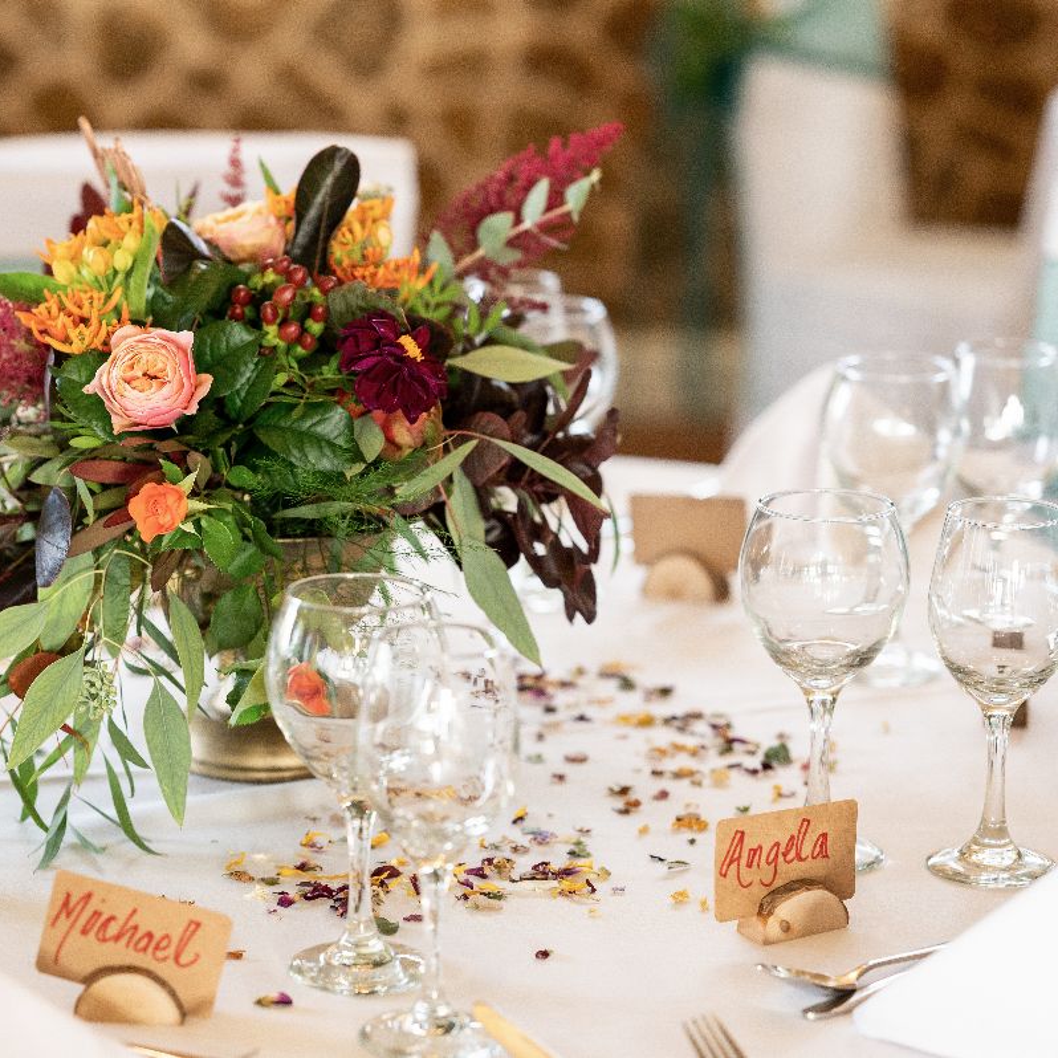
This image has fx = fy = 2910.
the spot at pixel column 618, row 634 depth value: 5 feet
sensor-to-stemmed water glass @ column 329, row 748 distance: 4 feet
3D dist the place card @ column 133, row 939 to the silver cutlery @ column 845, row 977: 1 foot
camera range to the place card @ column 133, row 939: 4 feet
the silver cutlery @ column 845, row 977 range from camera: 4 feet
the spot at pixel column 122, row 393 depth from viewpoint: 4 feet
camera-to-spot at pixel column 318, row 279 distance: 5 feet
